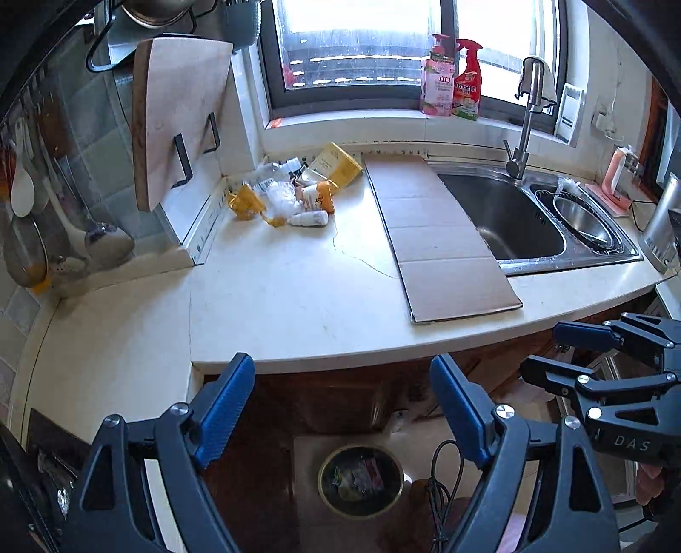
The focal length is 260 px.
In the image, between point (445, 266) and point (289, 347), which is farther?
point (445, 266)

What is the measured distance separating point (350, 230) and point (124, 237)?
397mm

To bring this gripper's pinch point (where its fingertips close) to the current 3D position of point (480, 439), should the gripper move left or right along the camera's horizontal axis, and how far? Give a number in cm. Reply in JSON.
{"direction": "right", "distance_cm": 4.5}

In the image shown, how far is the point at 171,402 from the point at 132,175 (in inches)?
12.61

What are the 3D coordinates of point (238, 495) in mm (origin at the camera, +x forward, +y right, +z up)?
(341, -184, -378)

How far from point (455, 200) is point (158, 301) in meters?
0.572

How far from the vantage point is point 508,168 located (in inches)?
21.11

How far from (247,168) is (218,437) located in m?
0.605

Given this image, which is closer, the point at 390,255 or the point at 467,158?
the point at 390,255

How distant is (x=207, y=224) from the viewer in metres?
0.456

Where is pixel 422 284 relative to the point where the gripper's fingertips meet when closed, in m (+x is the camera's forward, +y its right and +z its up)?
(0.201, 0.110, 0.040)

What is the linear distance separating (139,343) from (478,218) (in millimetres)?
862

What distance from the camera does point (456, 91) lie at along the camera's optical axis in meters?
0.542

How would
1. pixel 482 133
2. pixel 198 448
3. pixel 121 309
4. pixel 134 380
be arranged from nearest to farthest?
pixel 198 448 < pixel 134 380 < pixel 121 309 < pixel 482 133

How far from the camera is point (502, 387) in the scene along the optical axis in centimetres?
60.5

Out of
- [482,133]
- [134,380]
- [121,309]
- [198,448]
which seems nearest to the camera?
[198,448]

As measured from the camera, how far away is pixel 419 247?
0.378 m

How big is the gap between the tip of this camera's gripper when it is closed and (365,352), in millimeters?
165

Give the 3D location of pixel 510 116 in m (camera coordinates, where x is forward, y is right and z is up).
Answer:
(0.622, 0.604, 0.608)

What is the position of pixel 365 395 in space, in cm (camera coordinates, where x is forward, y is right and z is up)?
(43.8, 4.7, -19.0)

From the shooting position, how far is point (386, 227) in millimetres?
415

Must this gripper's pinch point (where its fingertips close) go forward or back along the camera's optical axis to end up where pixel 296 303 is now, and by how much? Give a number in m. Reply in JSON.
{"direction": "forward", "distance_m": 0.208}

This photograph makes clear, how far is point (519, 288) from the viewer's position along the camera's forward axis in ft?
1.058

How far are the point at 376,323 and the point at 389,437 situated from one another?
727 mm

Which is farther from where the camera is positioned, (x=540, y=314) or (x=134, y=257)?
(x=134, y=257)

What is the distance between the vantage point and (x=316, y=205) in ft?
1.419

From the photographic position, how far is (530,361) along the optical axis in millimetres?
123
